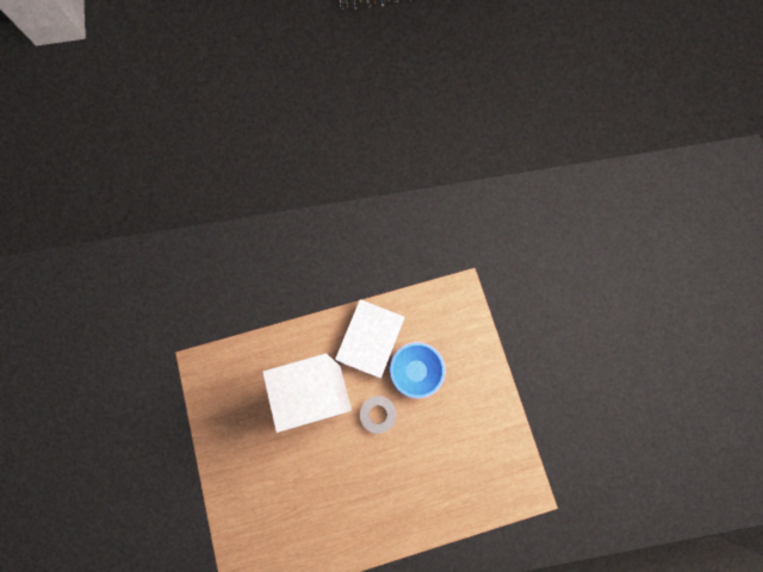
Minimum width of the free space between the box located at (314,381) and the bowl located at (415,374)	8.4 centimeters
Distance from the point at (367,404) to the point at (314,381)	24.0 centimeters
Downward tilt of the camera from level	77 degrees
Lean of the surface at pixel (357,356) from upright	90 degrees
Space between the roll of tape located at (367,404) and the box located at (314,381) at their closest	1.6 centimeters
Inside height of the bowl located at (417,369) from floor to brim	3.3 centimeters
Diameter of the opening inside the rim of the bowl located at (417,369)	8.7 centimeters
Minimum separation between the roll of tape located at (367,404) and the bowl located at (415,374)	2.9 centimeters
